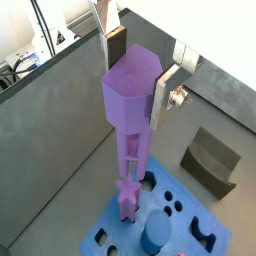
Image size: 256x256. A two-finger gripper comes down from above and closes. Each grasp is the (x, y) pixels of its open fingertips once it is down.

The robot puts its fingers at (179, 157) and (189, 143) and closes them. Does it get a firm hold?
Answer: No

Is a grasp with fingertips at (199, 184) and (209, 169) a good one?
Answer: Yes

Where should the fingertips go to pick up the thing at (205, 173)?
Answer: [[199, 186], [207, 166]]

